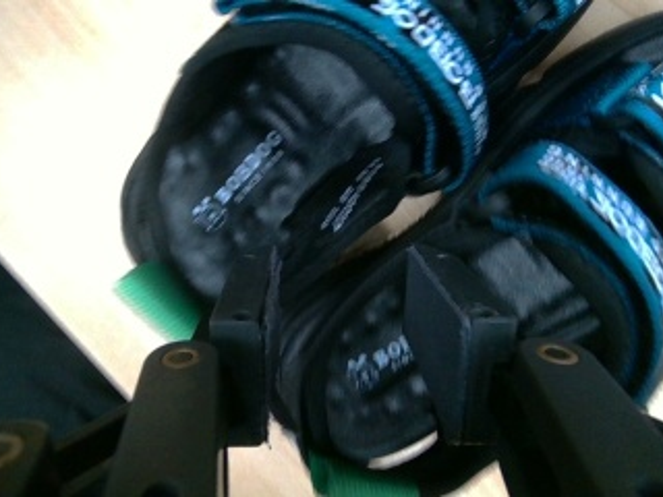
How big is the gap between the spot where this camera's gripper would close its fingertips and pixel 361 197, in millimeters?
22

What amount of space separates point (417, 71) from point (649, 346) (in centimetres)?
7.1

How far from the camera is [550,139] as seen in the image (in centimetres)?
12.7

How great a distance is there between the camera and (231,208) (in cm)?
14.7

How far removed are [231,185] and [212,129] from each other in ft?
0.06

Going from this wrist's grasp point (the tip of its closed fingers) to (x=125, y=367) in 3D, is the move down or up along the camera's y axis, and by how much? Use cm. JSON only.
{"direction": "down", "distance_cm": 4.4}

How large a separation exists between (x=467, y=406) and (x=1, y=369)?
0.28 meters

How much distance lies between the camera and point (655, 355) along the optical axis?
9.2cm

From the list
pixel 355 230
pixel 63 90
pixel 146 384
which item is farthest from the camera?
pixel 63 90

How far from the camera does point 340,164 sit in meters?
0.14

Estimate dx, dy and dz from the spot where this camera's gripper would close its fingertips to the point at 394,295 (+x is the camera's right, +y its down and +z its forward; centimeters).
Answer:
(1.8, 0.9, 3.4)

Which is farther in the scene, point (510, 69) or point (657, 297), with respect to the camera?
point (510, 69)

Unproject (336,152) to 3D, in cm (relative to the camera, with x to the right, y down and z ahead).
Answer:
(0.1, -3.2, 14.9)

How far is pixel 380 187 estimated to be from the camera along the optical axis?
0.12 m

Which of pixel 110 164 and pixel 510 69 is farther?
pixel 110 164

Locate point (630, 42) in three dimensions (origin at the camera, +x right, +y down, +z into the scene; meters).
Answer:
(0.086, -0.059, 0.134)

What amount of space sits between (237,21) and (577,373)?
95 millimetres

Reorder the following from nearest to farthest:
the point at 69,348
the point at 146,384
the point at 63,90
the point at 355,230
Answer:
1. the point at 146,384
2. the point at 355,230
3. the point at 63,90
4. the point at 69,348

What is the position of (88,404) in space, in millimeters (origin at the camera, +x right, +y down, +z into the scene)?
(-142, 92, 254)

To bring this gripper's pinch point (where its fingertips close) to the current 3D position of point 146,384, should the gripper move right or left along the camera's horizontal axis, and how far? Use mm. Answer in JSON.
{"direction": "left", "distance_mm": 28}

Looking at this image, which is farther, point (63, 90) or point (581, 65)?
point (63, 90)

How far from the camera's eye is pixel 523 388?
0.212 ft

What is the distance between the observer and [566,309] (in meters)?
0.10

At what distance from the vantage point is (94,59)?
171 millimetres

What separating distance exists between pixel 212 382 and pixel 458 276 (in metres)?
0.05

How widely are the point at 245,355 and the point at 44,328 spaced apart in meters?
0.24

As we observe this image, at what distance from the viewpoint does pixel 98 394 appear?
25.5 centimetres
